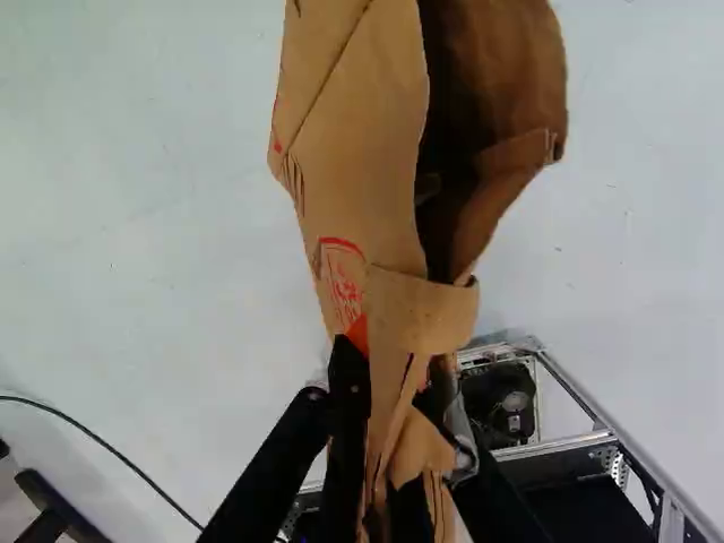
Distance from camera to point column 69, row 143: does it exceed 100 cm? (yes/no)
No
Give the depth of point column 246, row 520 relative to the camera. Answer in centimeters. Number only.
7.9
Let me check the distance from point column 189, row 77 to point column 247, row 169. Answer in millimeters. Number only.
179
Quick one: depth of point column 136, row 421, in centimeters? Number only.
78.8
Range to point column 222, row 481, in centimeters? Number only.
87.3
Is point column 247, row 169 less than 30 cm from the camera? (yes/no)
No
